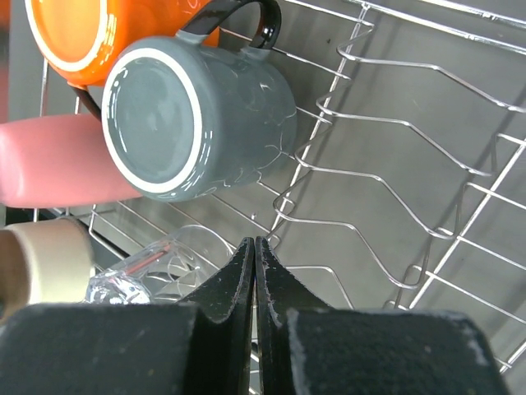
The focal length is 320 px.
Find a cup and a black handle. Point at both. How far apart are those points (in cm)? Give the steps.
Cup: at (200, 118), depth ≈ 14.5 cm
Black handle: at (203, 25), depth ≈ 15.3 cm
Difference in the image plane ≈ 4.7 cm
Depth difference = 15.3 - 14.5 = 0.8 cm
Total distance = √(difference in the image plane² + depth difference²) = √(4.7² + 0.8²) = 4.8 cm
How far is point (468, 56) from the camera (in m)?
0.188
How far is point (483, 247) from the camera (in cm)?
20.4
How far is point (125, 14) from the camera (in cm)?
16.4
